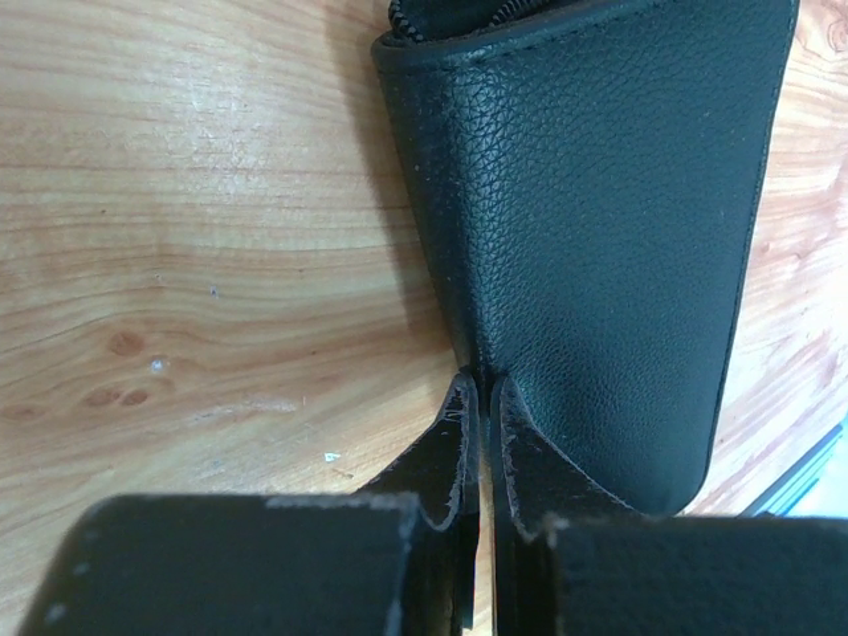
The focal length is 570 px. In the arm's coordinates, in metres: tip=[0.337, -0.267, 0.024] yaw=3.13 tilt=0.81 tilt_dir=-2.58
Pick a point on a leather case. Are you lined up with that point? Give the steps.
Leather case: pixel (581, 111)
Going straight down, the gripper lands at: (447, 365)
Error right in the image ≈ 0.020 m
Error up in the image ≈ 0.068 m
Image right, in the arm's axes = (cos(yaw), sin(yaw)) = (cos(3.13), sin(3.13)) = (-1.000, 0.012)
Image up, in the arm's axes = (-sin(yaw), cos(yaw)) = (-0.012, -1.000)
Move = error right × image right + error up × image up = 0.020 × (-1.000, 0.012) + 0.068 × (-0.012, -1.000) = (-0.021, -0.068) m
New position = tip + move = (0.337, -0.267) + (-0.021, -0.068) = (0.316, -0.335) m
Distance to move = √((-0.021)² + (-0.068)²) = 0.071 m
Lined up (within 0.02 m)? 0.071 ≥ 0.02, so no
